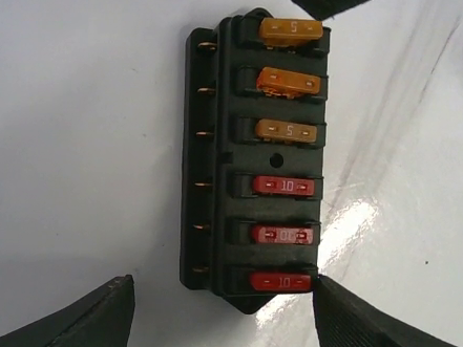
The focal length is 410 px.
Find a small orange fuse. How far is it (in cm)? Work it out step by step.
Pixel: (275, 83)
Edge pixels: (257, 78), (319, 90)
Apparent size = √((319 - 257)² + (90 - 78)²) = 63 px
Actual size ≈ 2.1 cm
Distance from the camera = focal length · actual size / apparent size = 410 · 2.1 / 63 = 13.7 cm
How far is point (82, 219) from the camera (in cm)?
14.9
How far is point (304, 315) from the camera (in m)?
0.177
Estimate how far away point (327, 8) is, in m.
0.101
